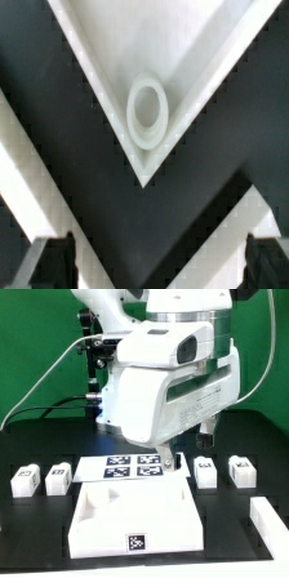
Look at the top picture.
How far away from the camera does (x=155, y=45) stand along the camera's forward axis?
0.587ft

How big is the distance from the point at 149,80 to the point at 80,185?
90mm

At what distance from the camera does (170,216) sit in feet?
0.670

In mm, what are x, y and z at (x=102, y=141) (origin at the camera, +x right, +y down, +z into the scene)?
(-41, 0, 189)

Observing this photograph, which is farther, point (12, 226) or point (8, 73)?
point (12, 226)

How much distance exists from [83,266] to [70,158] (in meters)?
0.056

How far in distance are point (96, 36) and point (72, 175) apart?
0.248 ft

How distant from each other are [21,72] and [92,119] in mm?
63

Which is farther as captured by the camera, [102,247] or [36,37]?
[102,247]

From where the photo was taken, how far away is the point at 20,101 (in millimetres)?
179

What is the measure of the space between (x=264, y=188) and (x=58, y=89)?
8.02 inches

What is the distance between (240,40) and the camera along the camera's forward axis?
0.506 feet

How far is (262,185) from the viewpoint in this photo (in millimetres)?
204

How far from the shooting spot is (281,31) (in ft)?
0.594

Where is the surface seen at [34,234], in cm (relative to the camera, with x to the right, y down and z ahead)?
(-9.5, 4.4, 17.3)

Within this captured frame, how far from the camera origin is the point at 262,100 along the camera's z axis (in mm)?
190

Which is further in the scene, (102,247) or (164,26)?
(102,247)

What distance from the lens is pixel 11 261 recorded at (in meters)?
0.206

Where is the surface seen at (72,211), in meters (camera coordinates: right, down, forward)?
(-0.071, 0.038, 0.198)

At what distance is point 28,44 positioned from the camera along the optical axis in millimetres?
171

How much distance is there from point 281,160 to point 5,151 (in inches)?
9.74
